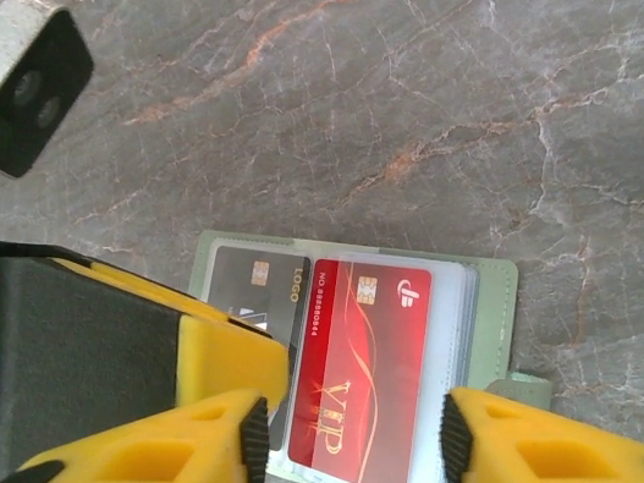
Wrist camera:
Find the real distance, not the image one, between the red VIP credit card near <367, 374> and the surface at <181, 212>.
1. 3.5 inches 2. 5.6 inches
2. 5.6 inches
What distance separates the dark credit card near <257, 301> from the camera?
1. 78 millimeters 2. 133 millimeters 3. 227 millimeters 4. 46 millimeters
3. 227 millimeters
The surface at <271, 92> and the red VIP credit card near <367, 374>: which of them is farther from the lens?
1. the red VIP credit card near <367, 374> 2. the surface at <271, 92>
2. the surface at <271, 92>
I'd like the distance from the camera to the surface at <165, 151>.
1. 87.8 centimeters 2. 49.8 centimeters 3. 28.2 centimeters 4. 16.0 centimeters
3. 28.2 centimeters
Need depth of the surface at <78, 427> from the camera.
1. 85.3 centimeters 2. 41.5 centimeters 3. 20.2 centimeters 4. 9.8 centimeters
4. 9.8 centimeters
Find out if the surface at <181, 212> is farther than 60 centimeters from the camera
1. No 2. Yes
1. No
